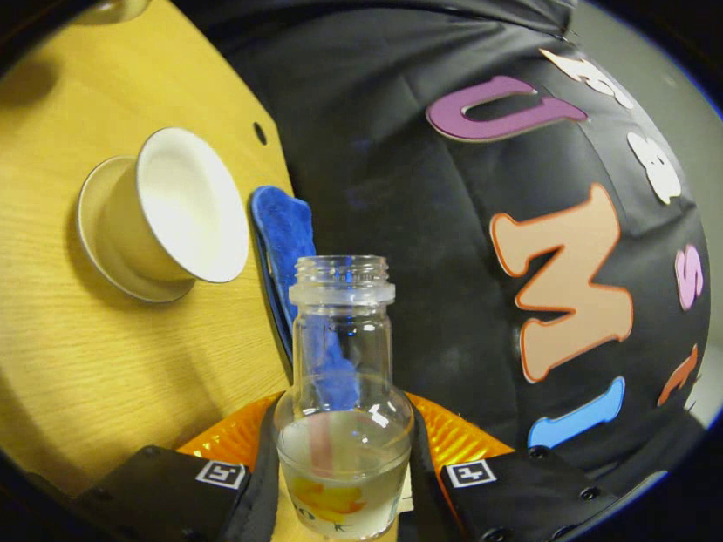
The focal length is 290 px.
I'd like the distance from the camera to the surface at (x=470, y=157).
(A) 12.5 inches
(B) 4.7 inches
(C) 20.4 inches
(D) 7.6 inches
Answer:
(C) 20.4 inches
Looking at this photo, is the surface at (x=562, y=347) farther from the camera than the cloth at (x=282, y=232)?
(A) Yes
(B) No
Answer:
(A) Yes
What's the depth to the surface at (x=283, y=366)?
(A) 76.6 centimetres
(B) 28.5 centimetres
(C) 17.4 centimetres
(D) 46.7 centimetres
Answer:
(B) 28.5 centimetres
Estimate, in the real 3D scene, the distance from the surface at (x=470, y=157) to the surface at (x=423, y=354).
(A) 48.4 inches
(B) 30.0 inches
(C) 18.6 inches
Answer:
(C) 18.6 inches
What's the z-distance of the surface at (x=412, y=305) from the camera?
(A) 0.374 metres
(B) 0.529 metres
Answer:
(B) 0.529 metres
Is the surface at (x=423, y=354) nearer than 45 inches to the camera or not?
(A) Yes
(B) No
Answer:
(A) Yes
